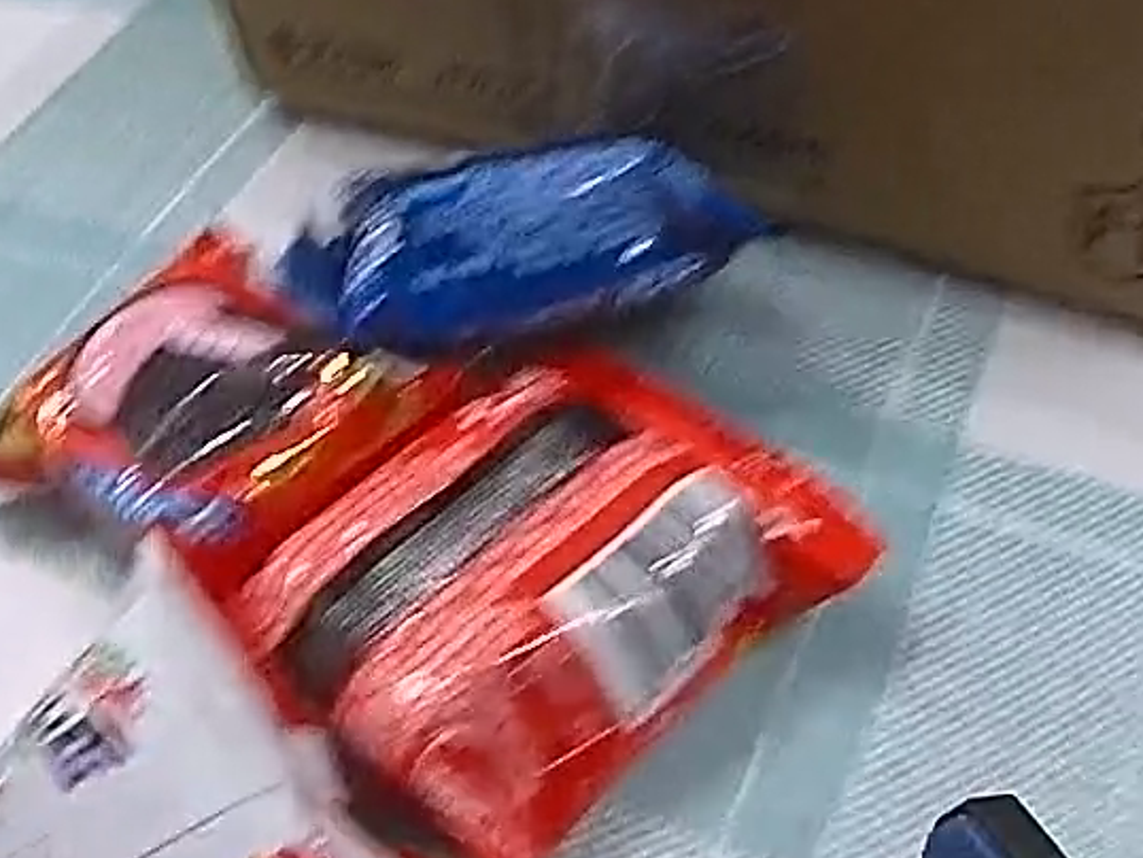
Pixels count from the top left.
[request] In image coordinates, must the blue cookie pack near column 532, row 245 move up or down to reach the red Oreo pack near column 194, row 421?
[reply] down
[request] In the picture, is the red Oreo pack near column 194, row 421 further left or further right than the blue cookie pack near column 532, row 245?
[reply] left
[request] Is the blue cookie pack near column 532, row 245 too wide for the jaws at an opening of 7 cm? (yes/no)
[reply] no
